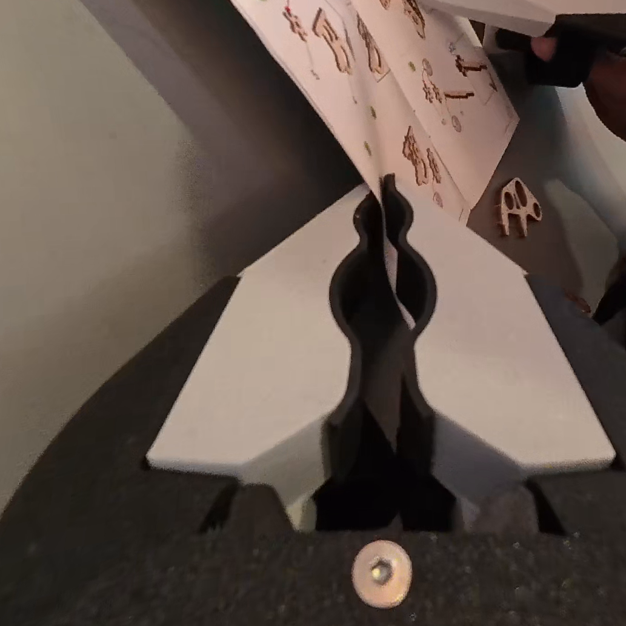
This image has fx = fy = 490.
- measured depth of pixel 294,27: 12 cm
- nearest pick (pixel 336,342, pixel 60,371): pixel 336,342
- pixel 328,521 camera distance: 14 cm
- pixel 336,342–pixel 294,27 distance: 9 cm
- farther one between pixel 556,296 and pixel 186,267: pixel 186,267
